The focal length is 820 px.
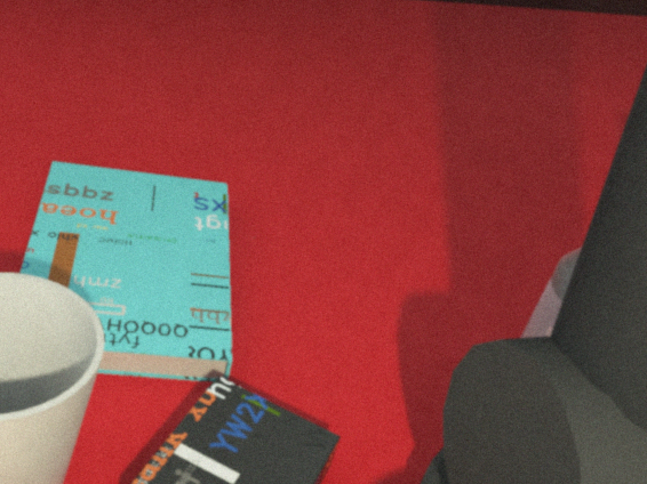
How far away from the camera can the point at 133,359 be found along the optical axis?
449mm

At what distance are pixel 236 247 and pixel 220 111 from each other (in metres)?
0.195

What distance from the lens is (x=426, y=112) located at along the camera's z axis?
2.669 ft

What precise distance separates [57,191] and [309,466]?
26.8cm

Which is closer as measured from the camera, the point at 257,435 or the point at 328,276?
the point at 257,435

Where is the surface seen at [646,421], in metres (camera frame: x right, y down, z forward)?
(0.120, 0.067, 0.305)

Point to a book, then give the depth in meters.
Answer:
[142,266], 0.502 meters

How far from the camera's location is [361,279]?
573 millimetres

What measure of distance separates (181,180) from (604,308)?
0.357 metres

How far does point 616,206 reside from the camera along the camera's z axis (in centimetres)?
29.5

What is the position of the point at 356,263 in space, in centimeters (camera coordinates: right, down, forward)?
(2.3, 1.5, 58.6)

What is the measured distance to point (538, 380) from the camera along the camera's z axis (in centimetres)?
31.3

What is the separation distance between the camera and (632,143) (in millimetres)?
290

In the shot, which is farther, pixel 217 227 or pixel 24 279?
pixel 217 227

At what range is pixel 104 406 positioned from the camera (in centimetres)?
43.3

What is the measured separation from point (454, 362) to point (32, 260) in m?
0.269

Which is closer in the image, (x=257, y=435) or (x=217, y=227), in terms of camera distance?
(x=257, y=435)

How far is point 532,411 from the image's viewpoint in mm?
317
